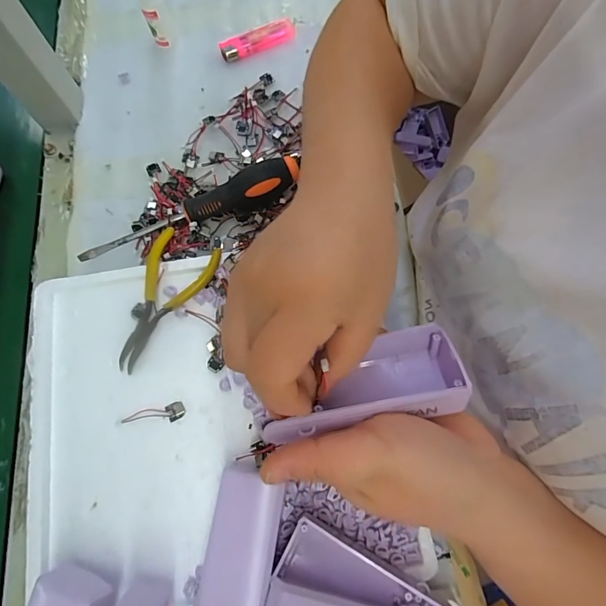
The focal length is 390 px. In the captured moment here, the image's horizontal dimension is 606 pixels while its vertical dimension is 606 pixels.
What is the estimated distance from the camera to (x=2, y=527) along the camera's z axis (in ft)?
0.975

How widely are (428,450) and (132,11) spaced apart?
0.530m

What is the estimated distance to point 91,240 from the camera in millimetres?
356

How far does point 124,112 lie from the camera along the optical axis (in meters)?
0.391

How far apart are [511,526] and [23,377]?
364 mm

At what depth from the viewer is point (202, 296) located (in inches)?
12.64

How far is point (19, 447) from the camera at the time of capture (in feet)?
1.026

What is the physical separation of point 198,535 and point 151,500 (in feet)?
0.140

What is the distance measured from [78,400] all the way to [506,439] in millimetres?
295

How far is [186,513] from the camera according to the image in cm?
28.0

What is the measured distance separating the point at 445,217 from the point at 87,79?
15.33 inches

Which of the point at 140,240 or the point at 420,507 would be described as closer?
the point at 420,507

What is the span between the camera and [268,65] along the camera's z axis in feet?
1.326

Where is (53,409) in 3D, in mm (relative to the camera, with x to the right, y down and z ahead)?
(-189, 80, 292)

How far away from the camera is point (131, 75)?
1.320ft

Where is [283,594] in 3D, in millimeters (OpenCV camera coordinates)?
(-11, 162, 220)

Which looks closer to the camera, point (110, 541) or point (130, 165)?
point (110, 541)

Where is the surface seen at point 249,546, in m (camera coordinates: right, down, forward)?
(-0.034, 0.155, 0.250)

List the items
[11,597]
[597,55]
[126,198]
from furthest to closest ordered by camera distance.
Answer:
[126,198] > [11,597] > [597,55]

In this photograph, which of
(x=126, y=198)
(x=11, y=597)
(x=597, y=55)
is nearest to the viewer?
(x=597, y=55)

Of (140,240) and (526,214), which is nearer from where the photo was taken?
(526,214)

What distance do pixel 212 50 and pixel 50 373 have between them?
1.170 feet

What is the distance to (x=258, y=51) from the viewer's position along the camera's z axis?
1.336 ft
